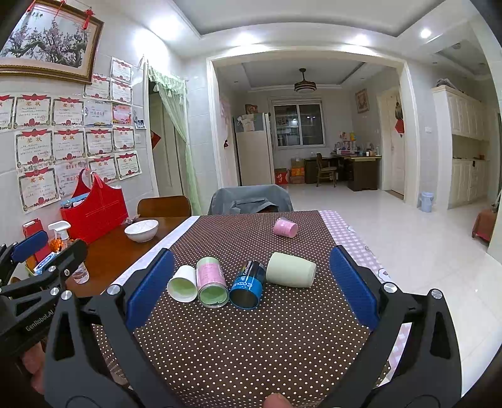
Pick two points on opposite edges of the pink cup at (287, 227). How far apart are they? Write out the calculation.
Actual size ≈ 8.6 cm
Endpoints: (274, 225), (297, 230)
Size in pixels = √((297 − 274)² + (230 − 225)²) = 24 px
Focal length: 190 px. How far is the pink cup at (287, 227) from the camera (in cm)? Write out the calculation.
Depth = focal length × actual size ÷ size in pixels = 190 × 8.6 ÷ 24 = 68.1 cm
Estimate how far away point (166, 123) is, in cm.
232.4
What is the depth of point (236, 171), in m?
3.844
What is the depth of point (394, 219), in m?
2.120
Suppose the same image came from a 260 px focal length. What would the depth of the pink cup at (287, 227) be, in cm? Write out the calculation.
Depth = focal length × actual size ÷ size in pixels = 260 × 8.6 ÷ 24 = 93.2 cm
